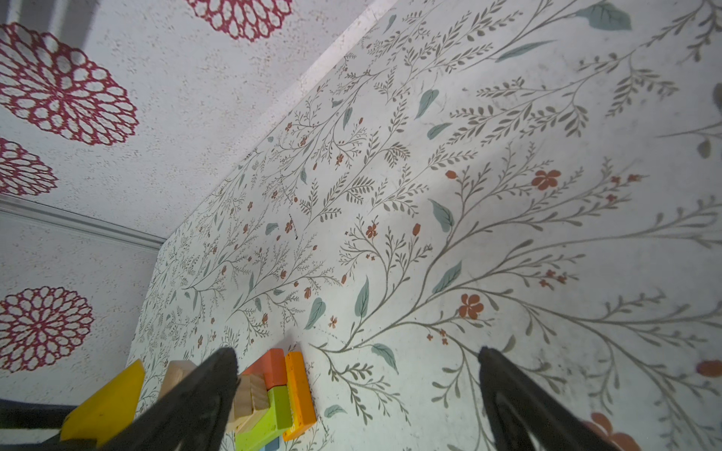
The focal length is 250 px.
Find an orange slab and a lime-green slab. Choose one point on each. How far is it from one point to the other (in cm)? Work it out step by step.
Orange slab: pixel (269, 365), depth ≈ 22.8 cm
Lime-green slab: pixel (276, 420), depth ≈ 20.3 cm
Offset in the image plane ≈ 3.1 cm
Depth offset = 22.8 − 20.3 = 2.5 cm
Straight-line distance = √(offset in the image plane² + depth offset²) = √(3.1² + 2.5²) = 4.0 cm
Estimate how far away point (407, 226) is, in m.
0.217
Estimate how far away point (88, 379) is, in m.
0.593
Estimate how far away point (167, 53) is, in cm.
41.2
